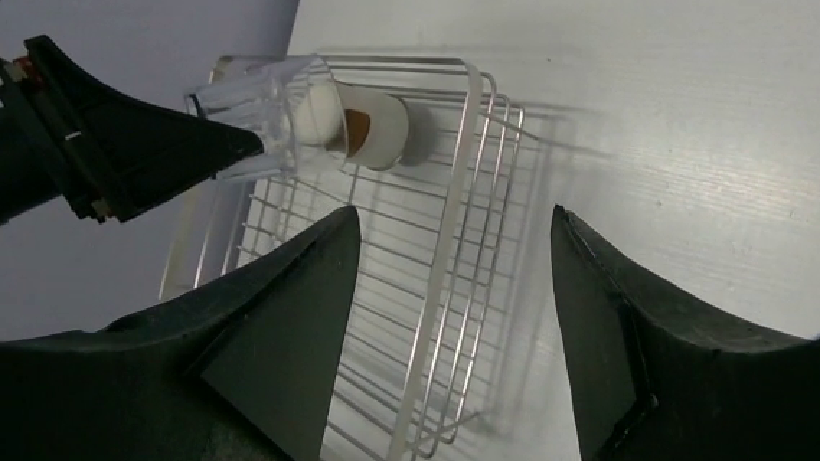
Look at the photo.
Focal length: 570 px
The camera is 15 in above the work surface.
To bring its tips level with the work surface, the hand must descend 11 in.
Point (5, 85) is 13 in above the work surface.
